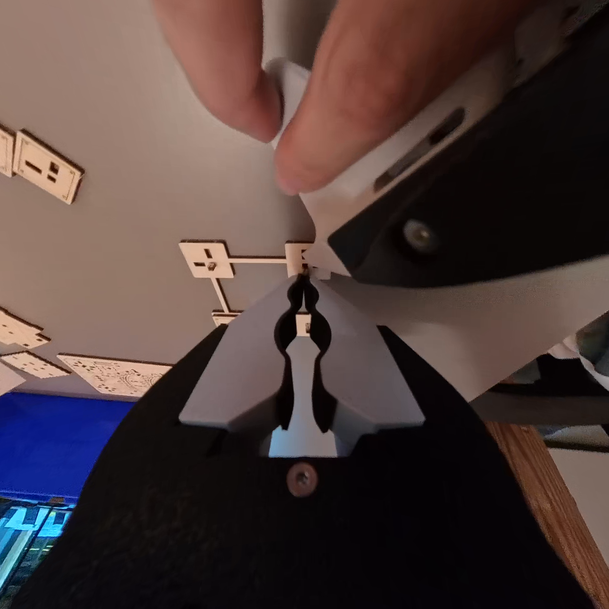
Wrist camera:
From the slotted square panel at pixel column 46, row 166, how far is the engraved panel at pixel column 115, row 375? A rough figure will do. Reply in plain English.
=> The distance from the slotted square panel at pixel column 46, row 166 to the engraved panel at pixel column 115, row 375 is 227 millimetres.
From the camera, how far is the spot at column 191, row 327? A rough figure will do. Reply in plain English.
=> The camera is separated from the spot at column 191, row 327 by 202 millimetres.
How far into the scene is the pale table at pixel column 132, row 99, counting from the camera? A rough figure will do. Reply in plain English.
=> Along the camera's viewing axis, the pale table at pixel column 132, row 99 is 96 millimetres out.
